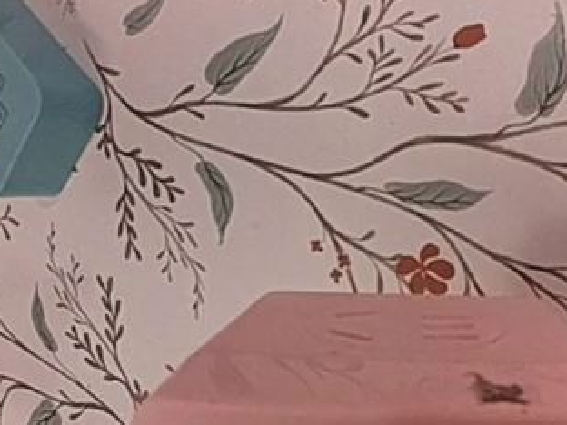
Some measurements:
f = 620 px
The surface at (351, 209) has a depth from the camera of 18 centimetres.
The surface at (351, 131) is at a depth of 18 centimetres.
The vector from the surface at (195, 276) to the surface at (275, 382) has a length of 14 centimetres.
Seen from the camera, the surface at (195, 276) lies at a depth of 21 centimetres.
